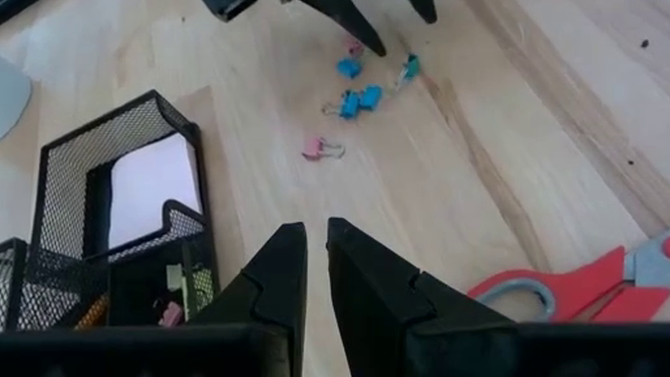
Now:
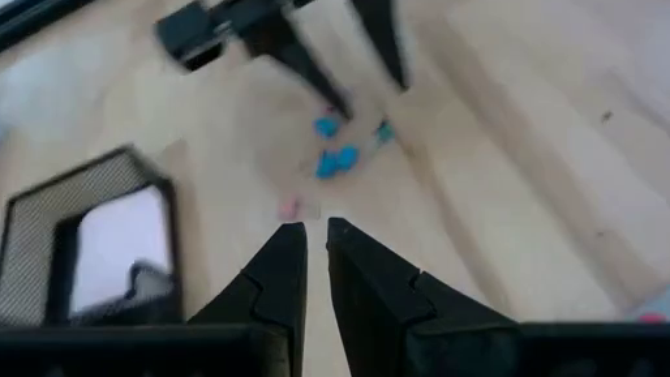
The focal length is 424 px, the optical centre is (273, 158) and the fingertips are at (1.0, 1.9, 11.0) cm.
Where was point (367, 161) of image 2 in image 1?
[391, 98]
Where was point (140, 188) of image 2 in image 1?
[167, 134]
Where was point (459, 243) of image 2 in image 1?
[484, 175]
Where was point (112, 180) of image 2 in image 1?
[140, 128]
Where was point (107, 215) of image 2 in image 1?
[137, 160]
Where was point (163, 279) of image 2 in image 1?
[194, 218]
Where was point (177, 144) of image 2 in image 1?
[203, 90]
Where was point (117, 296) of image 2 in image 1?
[152, 233]
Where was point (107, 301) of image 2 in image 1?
[142, 238]
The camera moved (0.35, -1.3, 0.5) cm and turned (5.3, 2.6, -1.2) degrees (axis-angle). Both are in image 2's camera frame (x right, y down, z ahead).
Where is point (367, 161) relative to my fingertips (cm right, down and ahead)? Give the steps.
Same point in image 1: (391, 98)
Lens distortion: small
Without the rotation = (391, 98) rotated by (-5.3, -2.6, 1.2) degrees = (370, 140)
Parallax in y = 140 - 161 = -21 px
Pixels from centre = 140 - 158 = -18 px
Depth = (focal length * move down - pixels from centre * move ahead) / parallax = (424 * (-1.3) - (-18) * 0.5) / (-21) = (-551.2 - (-9)) / (-21) = -542.2 / (-21) = 25.8 cm
Right of the camera = (x - centre x) * depth / focal length = (367 - 273) * 25.8 / 424 = 5.7 cm
Down from the camera = (y - centre y) * depth / focal length = (161 - 158) * 25.8 / 424 = 0.2 cm
From the fingertips = (right, down, depth) - fingertips = (5.7, 0.2, 25.8) - (1.0, 1.9, 11.0) = (4.7, -1.7, 14.8) cm
Would the fingertips close on that exact spot? no
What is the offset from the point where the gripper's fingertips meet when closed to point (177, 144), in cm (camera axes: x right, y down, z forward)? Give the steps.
Same point in image 1: (203, 90)
Lens distortion: small
Without the rotation = (203, 90) rotated by (-5.3, -2.6, 1.2) degrees = (185, 128)
Parallax in y = 128 - 144 = -16 px
Pixels from centre = 128 - 158 = -30 px
Depth = (focal length * move down - pixels from centre * move ahead) / parallax = (424 * (-1.3) - (-30) * 0.5) / (-16) = (-551.2 - (-15)) / (-16) = -536.2 / (-16) = 33.5 cm
Right of the camera = (x - centre x) * depth / focal length = (177 - 273) * 33.5 / 424 = -7.6 cm
Down from the camera = (y - centre y) * depth / focal length = (144 - 158) * 33.5 / 424 = -1.1 cm
From the fingertips = (right, down, depth) - fingertips = (-7.6, -1.1, 33.5) - (1.0, 1.9, 11.0) = (-8.6, -3.0, 22.5) cm
Would the fingertips close on that exact spot? no
